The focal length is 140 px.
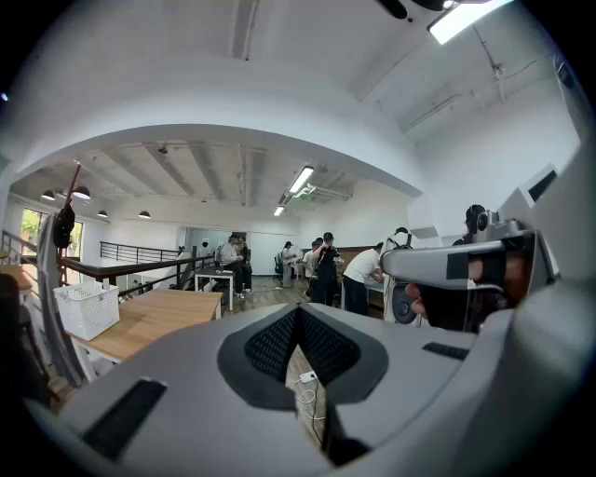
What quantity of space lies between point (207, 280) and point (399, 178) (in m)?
4.95

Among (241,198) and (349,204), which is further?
(241,198)

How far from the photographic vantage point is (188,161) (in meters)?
3.07

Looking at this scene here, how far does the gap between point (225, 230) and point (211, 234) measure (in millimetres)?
654

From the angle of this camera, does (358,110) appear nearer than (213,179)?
Yes

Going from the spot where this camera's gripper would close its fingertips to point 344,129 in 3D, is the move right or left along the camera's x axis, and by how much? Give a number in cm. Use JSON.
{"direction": "right", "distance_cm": 46.5}

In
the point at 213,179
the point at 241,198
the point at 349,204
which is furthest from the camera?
the point at 241,198

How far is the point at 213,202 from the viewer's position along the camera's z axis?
5524 mm

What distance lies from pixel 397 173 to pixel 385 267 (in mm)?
1901

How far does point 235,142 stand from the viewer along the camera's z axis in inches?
39.55

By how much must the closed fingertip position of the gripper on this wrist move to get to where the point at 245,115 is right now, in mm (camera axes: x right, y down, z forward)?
(-424, -1014, 767)

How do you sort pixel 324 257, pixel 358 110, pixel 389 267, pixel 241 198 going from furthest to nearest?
1. pixel 241 198
2. pixel 324 257
3. pixel 358 110
4. pixel 389 267

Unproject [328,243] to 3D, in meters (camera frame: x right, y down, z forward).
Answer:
(0.578, 0.160, 2.594)

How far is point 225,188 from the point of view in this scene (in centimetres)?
490.5

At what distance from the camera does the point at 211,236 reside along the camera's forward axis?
5.54m

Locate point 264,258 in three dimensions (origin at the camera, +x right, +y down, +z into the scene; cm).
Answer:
(-153.8, 107.5, 627.5)

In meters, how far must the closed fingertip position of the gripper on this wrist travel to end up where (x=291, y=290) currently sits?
4.70

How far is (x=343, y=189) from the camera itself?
13.012 ft

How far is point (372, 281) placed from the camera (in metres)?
2.12

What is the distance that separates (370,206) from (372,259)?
5.135ft

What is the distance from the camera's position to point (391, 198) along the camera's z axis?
7.822ft

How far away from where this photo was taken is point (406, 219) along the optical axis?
6.737 ft

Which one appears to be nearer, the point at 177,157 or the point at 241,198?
the point at 177,157

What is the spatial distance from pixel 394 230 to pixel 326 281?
1.59 meters

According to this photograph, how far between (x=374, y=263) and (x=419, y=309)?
2.09m

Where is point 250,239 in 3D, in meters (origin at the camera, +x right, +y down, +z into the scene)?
(-2.099, 0.215, 6.133)

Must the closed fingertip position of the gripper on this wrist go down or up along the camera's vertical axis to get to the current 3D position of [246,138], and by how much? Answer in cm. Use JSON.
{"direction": "up", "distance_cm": 84.9}
